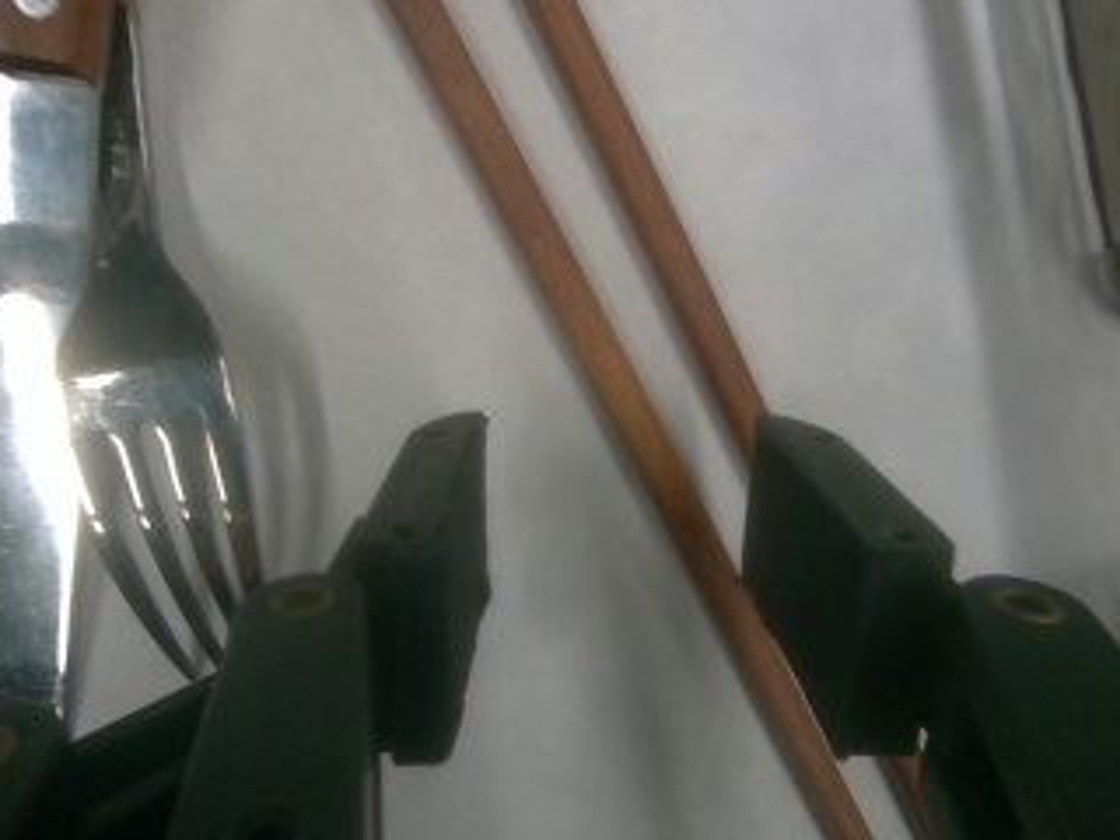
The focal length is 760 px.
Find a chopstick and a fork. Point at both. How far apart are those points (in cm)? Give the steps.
Chopstick: at (568, 292), depth: about 12.3 cm
Fork: at (148, 400), depth: about 10.5 cm
Offset in the image plane: about 6.1 cm
Depth offset = 12.3 - 10.5 = 1.8 cm
Total distance = sqrt(offset in the image plane^2 + depth offset^2) = sqrt(6.1^2 + 1.8^2) = 6.4 cm
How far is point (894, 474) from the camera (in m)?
0.128
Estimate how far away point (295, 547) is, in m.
0.122
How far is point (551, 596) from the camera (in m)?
0.125
